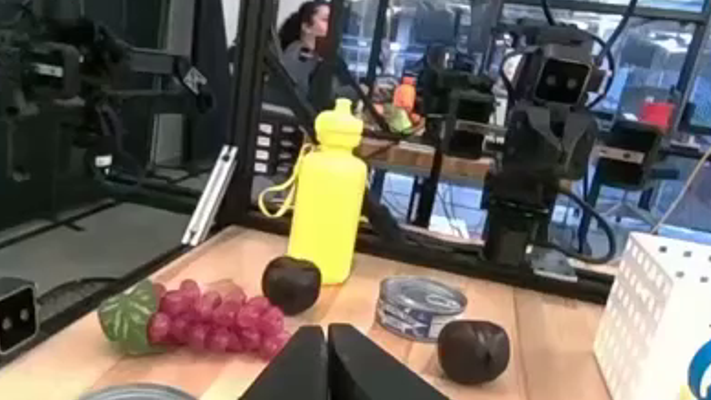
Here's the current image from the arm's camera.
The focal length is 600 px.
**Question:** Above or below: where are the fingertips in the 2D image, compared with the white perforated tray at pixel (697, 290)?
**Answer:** Below

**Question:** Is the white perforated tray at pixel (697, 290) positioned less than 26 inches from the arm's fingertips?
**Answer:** Yes

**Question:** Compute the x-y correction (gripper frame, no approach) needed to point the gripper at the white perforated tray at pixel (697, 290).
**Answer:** Right: 11.0 inches, down: 4.4 inches

